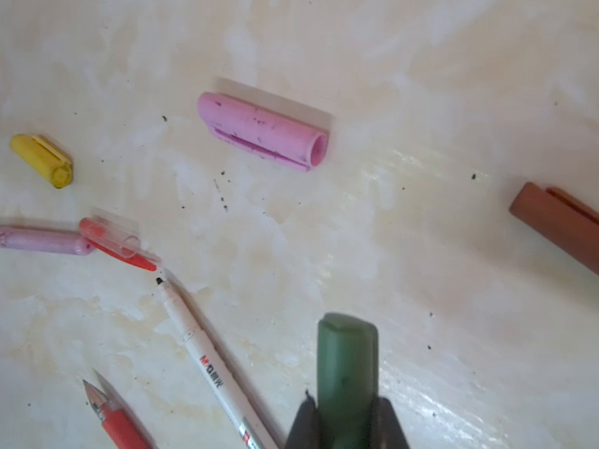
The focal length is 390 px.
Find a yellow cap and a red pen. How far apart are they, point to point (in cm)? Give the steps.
Yellow cap: pixel (43, 158), depth ≈ 20.9 cm
Red pen: pixel (142, 444), depth ≈ 20.8 cm
Difference across the image ≈ 15.4 cm
Depth difference = 20.9 - 20.8 = 0.1 cm
Straight-line distance = √(difference across the image² + depth difference²) = √(15.4² + 0.1²) = 15.4 cm
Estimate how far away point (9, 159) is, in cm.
23.6
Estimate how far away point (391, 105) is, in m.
0.141
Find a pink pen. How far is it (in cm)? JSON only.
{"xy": [29, 236], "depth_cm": 22.1}
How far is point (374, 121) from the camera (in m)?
0.144
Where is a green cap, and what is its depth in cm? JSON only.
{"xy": [347, 354], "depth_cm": 8.4}
